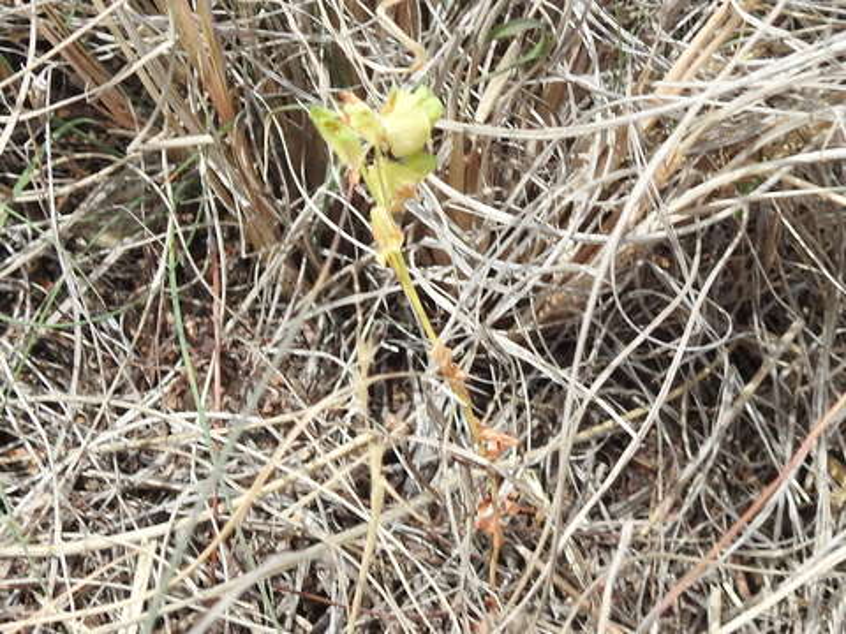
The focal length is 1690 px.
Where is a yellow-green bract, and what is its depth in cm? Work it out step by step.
Position in the image: (385, 141)
Endpoints: (311, 108), (434, 166)
Span in the image = sqrt((434 - 311)^2 + (166 - 108)^2) = 136 px
Real span: about 2.9 cm
Distance = focal length * real span / span in the image = 1690 * 2.9 / 136 = 36.0 cm
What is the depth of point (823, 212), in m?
0.47
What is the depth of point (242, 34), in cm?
46.5
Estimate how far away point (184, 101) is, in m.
0.48
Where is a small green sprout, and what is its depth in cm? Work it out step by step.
Position in the image: (390, 192)
Endpoints: (351, 94), (492, 583)
Span in the image = sqrt((492 - 351)^2 + (583 - 94)^2) = 509 px
Real span: about 11.0 cm
Distance = focal length * real span / span in the image = 1690 * 11.0 / 509 = 36.5 cm
